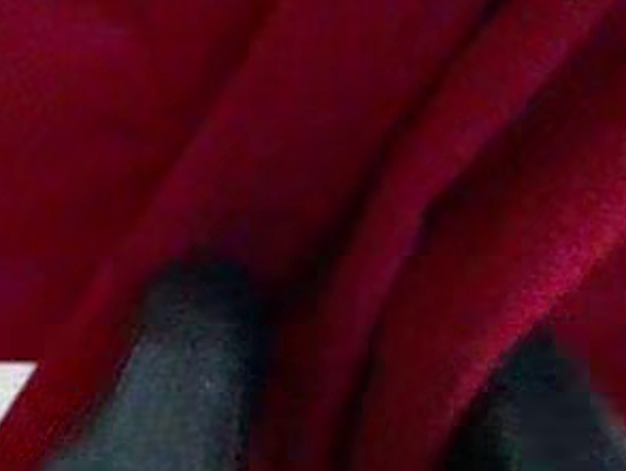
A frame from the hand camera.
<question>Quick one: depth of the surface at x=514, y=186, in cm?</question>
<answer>Its depth is about 7.3cm.</answer>
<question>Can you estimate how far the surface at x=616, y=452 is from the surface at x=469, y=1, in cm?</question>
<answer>Somewhere around 3.9cm.</answer>
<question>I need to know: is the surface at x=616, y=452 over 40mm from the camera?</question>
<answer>Yes.</answer>
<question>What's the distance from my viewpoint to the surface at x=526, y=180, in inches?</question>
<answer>2.8in or so.</answer>
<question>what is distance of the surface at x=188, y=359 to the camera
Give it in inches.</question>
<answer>It's about 2.6in away.</answer>
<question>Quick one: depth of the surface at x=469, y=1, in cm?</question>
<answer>7.5cm, roughly.</answer>
